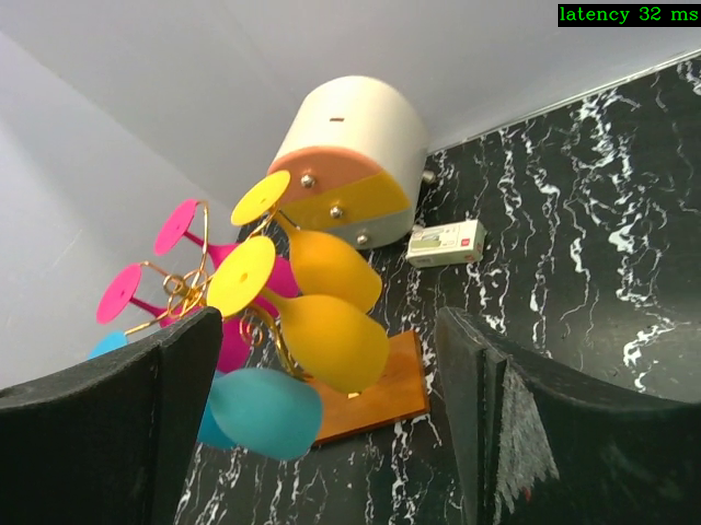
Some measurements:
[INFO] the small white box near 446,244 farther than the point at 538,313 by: 10.6cm.
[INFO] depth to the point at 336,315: 39.1cm.
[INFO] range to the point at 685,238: 48.3cm.
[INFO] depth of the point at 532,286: 56.5cm.
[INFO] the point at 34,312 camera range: 77.8cm.
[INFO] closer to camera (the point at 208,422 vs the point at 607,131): The point at 208,422.
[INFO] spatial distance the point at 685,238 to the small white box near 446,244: 28.7cm.
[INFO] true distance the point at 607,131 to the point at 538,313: 30.3cm.
